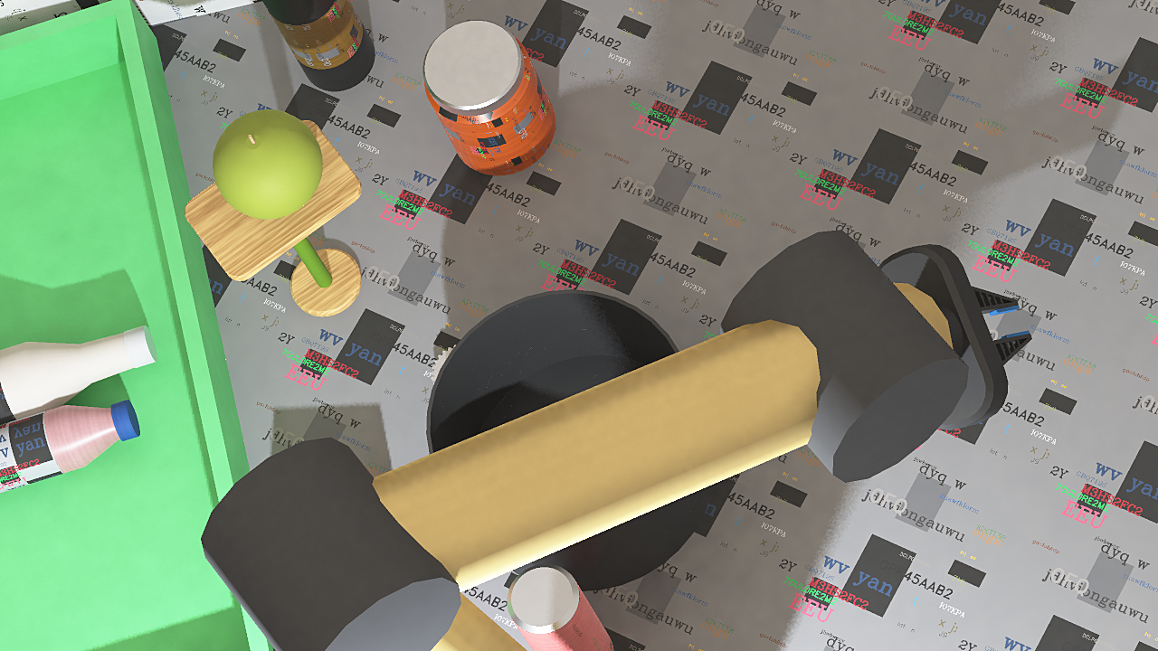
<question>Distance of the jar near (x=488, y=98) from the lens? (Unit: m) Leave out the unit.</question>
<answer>3.05</answer>
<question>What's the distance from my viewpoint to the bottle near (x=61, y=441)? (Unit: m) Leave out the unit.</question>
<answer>3.09</answer>
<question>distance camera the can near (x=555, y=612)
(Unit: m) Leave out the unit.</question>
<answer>2.86</answer>
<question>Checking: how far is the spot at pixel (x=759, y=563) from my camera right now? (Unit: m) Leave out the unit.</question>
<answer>2.98</answer>
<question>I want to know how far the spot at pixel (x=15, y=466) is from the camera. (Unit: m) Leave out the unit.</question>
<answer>3.09</answer>
